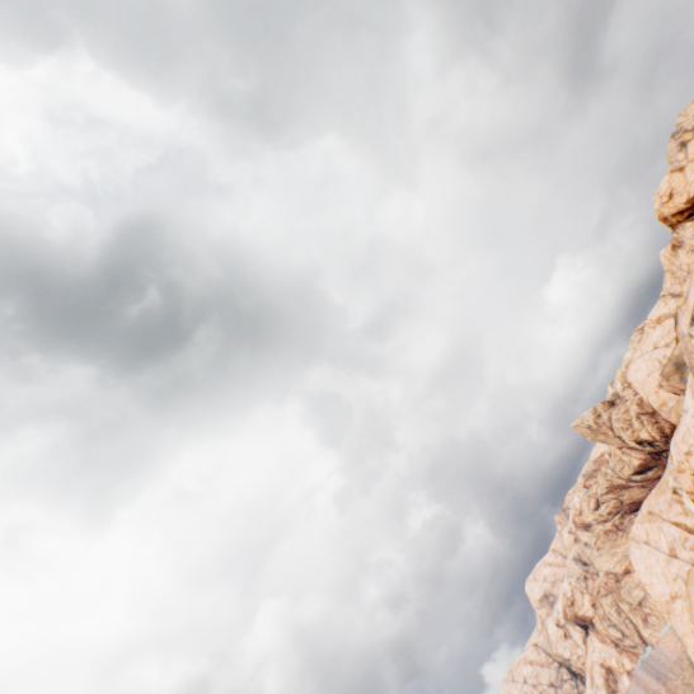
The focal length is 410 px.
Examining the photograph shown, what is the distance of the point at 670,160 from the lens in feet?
138

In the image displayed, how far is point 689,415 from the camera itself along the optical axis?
81.1ft

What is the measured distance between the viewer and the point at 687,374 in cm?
3386

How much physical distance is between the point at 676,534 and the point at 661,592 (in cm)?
771

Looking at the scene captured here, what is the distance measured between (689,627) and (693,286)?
36744 mm

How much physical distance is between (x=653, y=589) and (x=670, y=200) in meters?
41.3

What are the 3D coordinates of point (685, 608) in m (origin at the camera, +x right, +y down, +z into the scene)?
(34.50, 26.12, 38.68)

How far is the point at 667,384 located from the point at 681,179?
20.9m

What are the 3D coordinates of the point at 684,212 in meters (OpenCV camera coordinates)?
(34.80, -13.58, 39.16)

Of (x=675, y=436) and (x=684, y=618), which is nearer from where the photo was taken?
(x=675, y=436)

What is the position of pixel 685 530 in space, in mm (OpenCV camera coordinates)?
(32781, 17452, 36746)

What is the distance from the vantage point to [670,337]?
44.6 meters

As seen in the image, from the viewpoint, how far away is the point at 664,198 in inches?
1599

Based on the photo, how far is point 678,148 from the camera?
130 feet

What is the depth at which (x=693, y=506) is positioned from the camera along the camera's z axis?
29.3m

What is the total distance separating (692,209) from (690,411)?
26.0 meters

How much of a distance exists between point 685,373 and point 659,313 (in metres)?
15.7

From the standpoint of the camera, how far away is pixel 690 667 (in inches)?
2980

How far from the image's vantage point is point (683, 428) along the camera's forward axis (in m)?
25.2

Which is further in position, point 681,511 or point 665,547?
point 665,547

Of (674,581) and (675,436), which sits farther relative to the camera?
(674,581)
